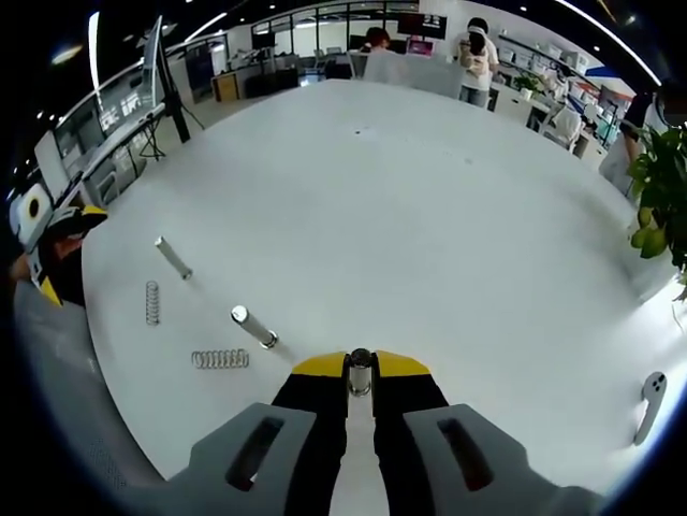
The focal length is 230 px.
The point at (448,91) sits 0.716 m from the camera.
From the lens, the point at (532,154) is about 0.428 m away.
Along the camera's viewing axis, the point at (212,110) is 3.487 m out.
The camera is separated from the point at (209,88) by 3.775 m.
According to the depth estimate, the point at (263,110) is 0.570 m from the camera.
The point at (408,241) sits 0.234 m from the camera.
